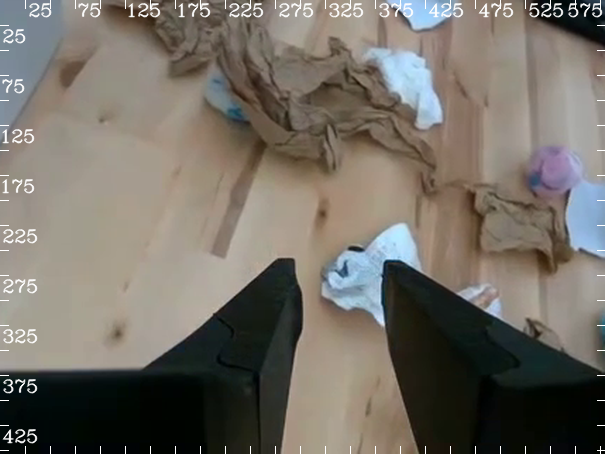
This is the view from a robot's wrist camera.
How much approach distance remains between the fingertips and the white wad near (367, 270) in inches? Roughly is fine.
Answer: ~6 inches
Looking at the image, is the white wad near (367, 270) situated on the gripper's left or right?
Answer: right
